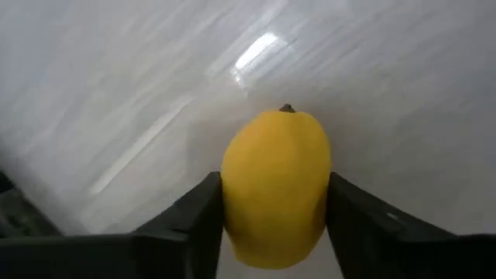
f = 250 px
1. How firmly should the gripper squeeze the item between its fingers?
Gently, just enough to hold it.
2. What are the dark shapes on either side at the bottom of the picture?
They are the black fingers of the gripper.
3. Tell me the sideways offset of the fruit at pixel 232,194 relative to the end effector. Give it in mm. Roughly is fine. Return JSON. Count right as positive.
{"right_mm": -16}
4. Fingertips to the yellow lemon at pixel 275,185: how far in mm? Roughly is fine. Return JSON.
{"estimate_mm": 23}
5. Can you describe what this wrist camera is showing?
A rounded yellow object that looks like a fruit, with a small dark tip, sits between two black gripper fingers. Behind it is a smooth grey surface with bright reflections. The picture is somewhat blurry.
